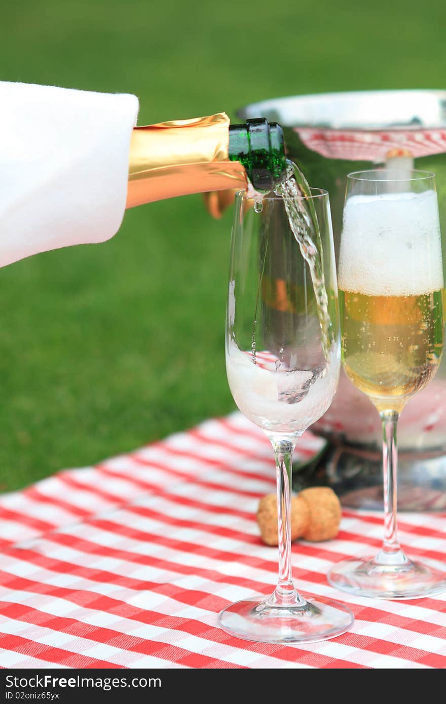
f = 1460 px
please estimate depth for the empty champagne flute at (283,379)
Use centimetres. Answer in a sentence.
The empty champagne flute at (283,379) has a depth from the camera of 70.2 cm.

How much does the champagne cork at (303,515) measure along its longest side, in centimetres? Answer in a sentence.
Measured along its longest side, the champagne cork at (303,515) is about 4.9 cm.

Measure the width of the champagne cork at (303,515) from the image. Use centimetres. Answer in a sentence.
The estimated width of the champagne cork at (303,515) is 2.8 cm.

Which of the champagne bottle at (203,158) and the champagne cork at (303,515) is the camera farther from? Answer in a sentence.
Of the pair the champagne bottle at (203,158) and the champagne cork at (303,515), the one farther out is the champagne cork.

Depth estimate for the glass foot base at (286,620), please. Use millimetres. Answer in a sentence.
The depth of the glass foot base at (286,620) is 739 mm.

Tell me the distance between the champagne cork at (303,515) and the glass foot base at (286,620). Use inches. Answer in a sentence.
The estimated distance from the glass foot base at (286,620) to the champagne cork at (303,515) is 4.9 in.

